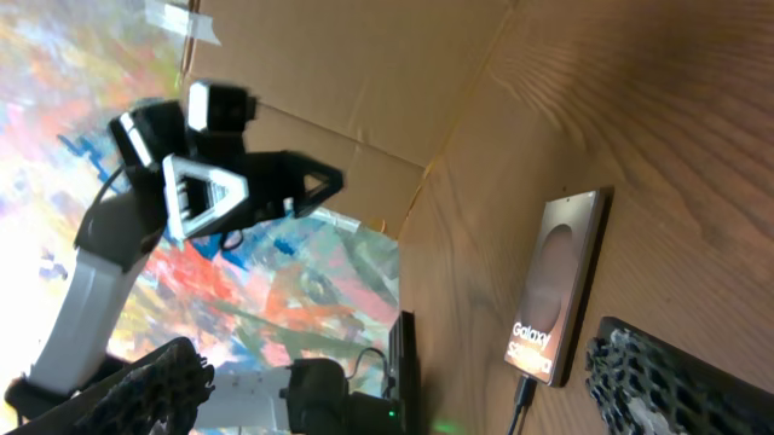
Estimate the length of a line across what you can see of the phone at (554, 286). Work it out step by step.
Actual size: about 15.8 cm
Opposite edges: (533, 376), (576, 195)
Size in pixels = sqrt((576 - 533)^2 + (376 - 195)^2) = 186 px
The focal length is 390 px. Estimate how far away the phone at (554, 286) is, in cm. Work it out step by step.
Depth = focal length * actual size / size in pixels = 390 * 15.8 / 186 = 33.1 cm
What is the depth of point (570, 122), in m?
0.417
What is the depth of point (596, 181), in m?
0.339
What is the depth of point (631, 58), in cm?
35.3
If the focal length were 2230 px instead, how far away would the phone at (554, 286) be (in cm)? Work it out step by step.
Depth = focal length * actual size / size in pixels = 2230 * 15.8 / 186 = 189.4 cm
